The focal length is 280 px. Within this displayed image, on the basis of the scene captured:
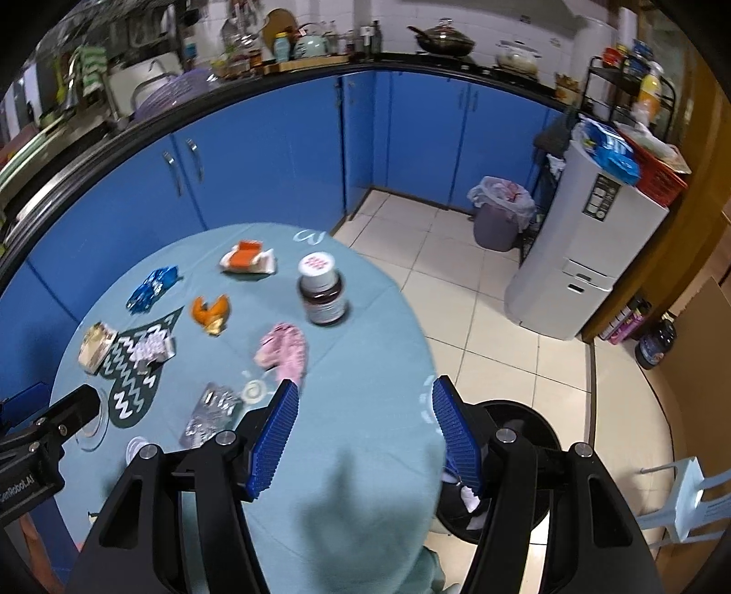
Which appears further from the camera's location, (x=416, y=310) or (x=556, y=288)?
(x=416, y=310)

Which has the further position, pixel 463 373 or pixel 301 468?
pixel 463 373

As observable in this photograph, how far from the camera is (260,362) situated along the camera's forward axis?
0.810 feet

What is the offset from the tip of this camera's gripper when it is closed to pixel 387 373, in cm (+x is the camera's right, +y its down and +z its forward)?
(2.0, 2.1, 12.2)

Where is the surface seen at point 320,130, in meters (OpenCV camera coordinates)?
(-0.160, -0.654, 0.862)

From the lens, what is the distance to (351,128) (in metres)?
1.029

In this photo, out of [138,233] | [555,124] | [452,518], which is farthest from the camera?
[555,124]

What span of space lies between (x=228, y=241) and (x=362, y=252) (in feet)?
2.951

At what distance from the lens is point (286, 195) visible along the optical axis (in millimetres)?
851

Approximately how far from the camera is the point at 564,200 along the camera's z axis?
2.071ft

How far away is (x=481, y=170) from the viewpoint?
3.899 ft

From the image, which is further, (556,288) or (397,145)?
(397,145)

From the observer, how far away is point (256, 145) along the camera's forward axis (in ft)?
2.047

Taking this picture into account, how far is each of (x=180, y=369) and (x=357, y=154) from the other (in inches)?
49.29

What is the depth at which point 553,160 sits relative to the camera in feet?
2.607

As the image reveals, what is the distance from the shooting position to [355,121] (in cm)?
103.4

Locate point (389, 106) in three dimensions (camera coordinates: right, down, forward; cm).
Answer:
(11.9, -101.0, 111.9)

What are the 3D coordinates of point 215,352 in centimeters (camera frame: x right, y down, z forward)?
(-15.7, 4.4, 26.4)

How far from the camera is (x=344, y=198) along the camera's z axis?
1.271m

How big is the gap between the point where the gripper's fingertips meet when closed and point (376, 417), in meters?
0.111

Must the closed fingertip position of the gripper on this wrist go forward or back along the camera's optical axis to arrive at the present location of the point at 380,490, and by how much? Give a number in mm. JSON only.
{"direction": "forward", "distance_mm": 58}

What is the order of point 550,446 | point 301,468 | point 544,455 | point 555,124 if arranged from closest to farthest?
1. point 544,455
2. point 301,468
3. point 550,446
4. point 555,124

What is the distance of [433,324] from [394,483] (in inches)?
33.63

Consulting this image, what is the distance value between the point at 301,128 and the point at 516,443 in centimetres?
96.9

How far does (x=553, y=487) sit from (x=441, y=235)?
1.375 m

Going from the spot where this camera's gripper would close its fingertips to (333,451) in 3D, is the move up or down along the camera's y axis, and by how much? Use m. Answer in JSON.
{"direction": "down", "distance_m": 0.079}

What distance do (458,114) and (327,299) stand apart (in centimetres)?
126.8
